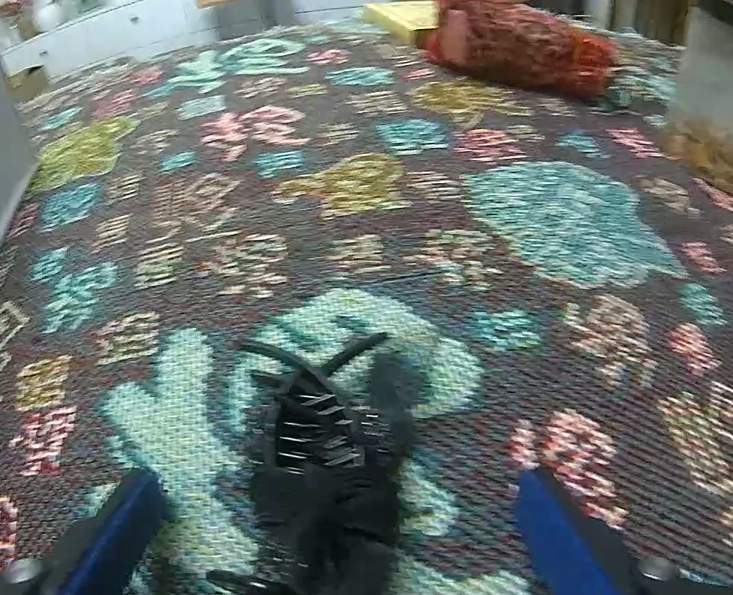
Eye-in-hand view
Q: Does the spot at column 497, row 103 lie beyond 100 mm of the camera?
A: yep
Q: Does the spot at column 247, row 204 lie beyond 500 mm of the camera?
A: nope
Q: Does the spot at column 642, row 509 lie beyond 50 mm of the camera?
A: yep
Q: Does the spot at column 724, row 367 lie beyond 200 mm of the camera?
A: nope
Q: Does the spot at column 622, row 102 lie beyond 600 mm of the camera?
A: nope
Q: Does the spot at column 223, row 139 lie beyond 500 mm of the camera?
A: nope
